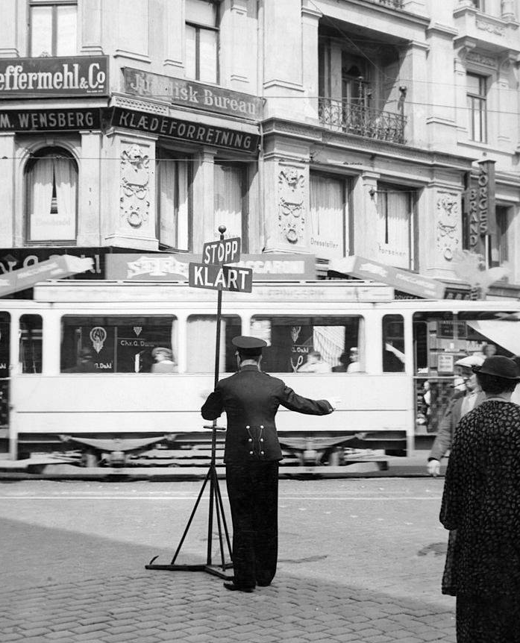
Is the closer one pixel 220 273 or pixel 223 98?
pixel 220 273

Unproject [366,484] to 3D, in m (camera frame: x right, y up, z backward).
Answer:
(1.74, -2.65, -14.72)

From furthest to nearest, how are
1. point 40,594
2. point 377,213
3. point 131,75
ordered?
point 377,213
point 131,75
point 40,594

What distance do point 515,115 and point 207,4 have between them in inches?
446

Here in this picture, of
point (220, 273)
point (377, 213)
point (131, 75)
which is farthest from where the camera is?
point (377, 213)

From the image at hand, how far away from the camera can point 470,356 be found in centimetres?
1451

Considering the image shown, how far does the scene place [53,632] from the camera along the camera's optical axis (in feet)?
18.7

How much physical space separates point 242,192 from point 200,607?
18471mm

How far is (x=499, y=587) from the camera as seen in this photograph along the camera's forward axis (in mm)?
4178

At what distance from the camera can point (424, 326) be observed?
53.7ft

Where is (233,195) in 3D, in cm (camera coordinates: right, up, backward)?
(-70, 331, -2389)

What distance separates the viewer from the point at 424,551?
8.51m

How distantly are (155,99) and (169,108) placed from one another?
42 centimetres

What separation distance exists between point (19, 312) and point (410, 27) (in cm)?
1631

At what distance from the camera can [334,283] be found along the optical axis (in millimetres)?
16220

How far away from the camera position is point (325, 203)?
81.9 feet

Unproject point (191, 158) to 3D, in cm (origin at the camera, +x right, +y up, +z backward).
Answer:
(-174, 413, -2312)

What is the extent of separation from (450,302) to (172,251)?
831 centimetres

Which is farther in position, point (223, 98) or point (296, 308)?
point (223, 98)

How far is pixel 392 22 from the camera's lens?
26.1 metres

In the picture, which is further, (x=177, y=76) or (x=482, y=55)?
(x=482, y=55)

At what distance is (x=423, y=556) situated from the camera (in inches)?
327

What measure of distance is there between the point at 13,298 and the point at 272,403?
13012 millimetres
